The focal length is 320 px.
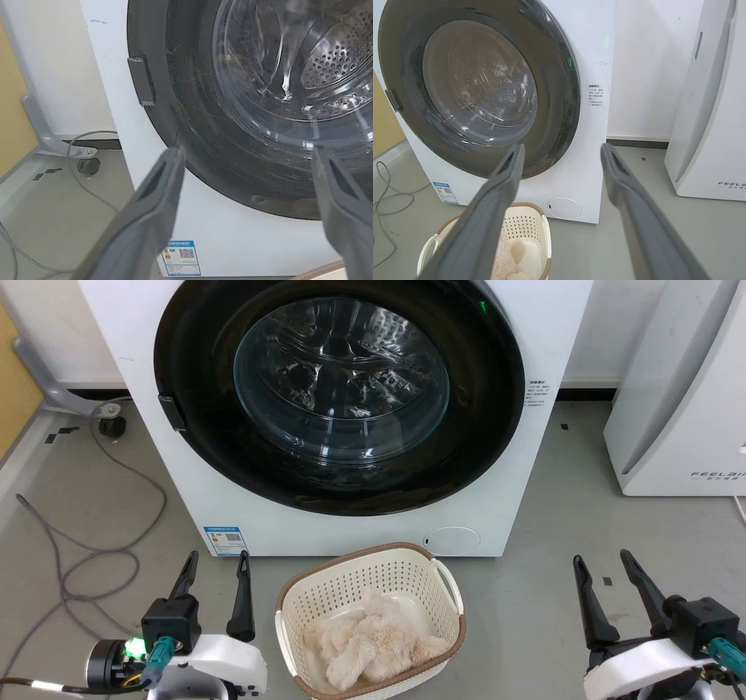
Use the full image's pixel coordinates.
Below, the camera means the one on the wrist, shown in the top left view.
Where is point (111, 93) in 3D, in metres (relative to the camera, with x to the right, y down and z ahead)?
(-0.099, -0.063, 0.463)

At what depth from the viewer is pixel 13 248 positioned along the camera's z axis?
89.6cm

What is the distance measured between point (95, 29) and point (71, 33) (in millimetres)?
667

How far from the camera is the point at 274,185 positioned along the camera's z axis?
461mm

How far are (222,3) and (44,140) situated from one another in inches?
37.46

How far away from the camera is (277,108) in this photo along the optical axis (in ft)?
1.53

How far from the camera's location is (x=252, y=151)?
463 mm

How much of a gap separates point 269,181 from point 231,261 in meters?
0.23

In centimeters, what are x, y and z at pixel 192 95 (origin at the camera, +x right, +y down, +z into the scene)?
(0.8, -5.7, 42.8)

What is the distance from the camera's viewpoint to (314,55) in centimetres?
41.9

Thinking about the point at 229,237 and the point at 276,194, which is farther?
the point at 229,237

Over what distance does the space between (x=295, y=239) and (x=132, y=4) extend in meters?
0.45

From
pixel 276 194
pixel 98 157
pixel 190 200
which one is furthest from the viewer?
pixel 98 157

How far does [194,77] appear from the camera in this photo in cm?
42.4

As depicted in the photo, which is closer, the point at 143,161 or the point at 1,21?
the point at 143,161

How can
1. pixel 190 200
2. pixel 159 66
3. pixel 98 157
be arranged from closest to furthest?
pixel 159 66 → pixel 190 200 → pixel 98 157

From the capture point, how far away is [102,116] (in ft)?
3.84

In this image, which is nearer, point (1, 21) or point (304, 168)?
point (304, 168)

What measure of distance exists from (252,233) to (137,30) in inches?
15.09

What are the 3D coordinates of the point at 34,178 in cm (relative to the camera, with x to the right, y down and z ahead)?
(-49.1, 12.5, 117.0)

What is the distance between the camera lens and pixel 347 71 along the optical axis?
1.379ft

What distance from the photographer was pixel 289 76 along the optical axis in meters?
0.44

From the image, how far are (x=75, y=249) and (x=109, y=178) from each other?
0.899 ft
